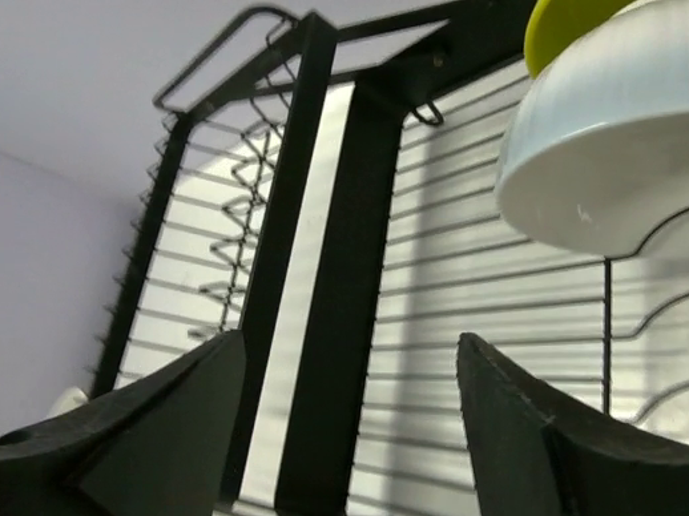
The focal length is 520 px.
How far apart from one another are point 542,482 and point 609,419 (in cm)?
1.8

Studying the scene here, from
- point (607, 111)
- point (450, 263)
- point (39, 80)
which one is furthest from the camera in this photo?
point (39, 80)

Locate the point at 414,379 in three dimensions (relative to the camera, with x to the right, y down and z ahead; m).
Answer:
(0.042, 0.073, 0.311)

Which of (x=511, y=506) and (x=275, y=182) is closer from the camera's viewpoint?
(x=511, y=506)

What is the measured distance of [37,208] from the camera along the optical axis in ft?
2.731

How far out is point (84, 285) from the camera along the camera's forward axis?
2.807 ft

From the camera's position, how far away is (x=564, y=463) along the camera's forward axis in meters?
0.066

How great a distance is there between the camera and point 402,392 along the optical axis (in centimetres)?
31.5

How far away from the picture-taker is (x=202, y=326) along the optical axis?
568 millimetres

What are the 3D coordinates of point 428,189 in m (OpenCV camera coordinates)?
(0.058, -0.046, 0.357)

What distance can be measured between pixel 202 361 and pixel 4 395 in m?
0.808

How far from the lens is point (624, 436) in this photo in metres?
0.073

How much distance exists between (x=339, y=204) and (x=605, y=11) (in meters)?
0.179

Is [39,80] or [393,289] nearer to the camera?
[393,289]

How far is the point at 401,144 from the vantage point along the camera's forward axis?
39.4cm

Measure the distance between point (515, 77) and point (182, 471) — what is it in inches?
11.76

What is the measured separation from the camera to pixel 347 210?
332 mm
